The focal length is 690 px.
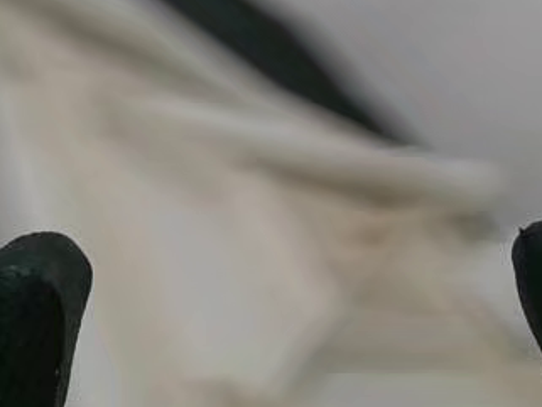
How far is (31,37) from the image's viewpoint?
0.41 metres

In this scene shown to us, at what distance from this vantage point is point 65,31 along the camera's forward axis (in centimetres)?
42.6

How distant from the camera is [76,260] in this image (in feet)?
0.32

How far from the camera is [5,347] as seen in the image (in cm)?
7.1

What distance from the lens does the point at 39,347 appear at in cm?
8.1

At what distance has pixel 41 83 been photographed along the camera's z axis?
1.294 feet

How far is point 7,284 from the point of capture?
7.7cm

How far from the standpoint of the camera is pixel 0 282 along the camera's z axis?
0.08m
